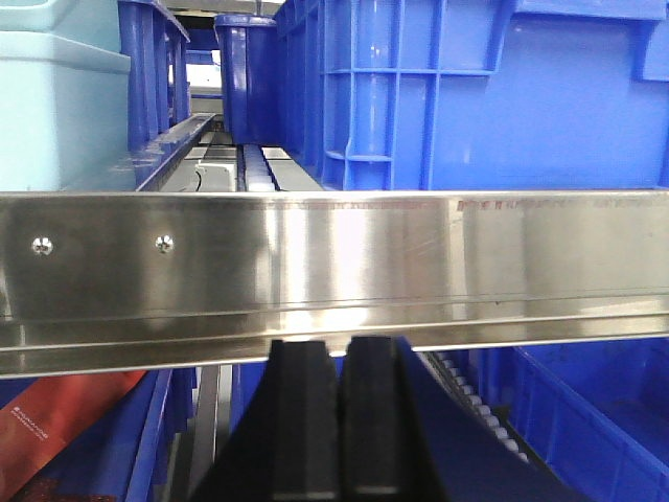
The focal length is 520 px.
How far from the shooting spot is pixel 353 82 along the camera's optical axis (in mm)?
324

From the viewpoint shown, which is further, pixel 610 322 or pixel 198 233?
pixel 610 322

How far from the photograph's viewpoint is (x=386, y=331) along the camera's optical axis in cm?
30.4

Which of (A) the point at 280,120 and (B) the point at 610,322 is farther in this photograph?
(A) the point at 280,120

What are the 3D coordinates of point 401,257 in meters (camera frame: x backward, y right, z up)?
(-0.296, 0.040, -0.013)

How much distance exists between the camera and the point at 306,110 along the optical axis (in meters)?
0.46

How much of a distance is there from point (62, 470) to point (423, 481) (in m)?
0.79

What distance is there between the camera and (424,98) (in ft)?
1.09

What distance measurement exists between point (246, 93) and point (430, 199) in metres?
0.52

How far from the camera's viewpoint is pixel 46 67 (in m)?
0.31

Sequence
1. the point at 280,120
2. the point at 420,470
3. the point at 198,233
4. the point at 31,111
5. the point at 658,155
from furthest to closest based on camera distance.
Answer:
the point at 280,120 > the point at 658,155 > the point at 31,111 > the point at 198,233 > the point at 420,470

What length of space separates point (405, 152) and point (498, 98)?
72 millimetres

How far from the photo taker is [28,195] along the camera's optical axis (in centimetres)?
24.7

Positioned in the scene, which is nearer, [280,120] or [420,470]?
[420,470]

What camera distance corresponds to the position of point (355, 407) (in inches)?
3.54

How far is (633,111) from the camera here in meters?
0.37

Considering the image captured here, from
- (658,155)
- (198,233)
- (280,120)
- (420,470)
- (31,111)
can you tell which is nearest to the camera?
(420,470)

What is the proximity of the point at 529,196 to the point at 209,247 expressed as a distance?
0.612 ft

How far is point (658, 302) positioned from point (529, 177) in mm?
118

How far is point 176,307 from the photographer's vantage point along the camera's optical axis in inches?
10.90

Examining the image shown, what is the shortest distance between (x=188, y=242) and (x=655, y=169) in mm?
342

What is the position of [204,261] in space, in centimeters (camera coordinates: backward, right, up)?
(-27.1, -6.7, -1.4)

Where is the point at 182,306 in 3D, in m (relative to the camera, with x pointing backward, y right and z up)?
(-0.277, -0.080, -0.039)
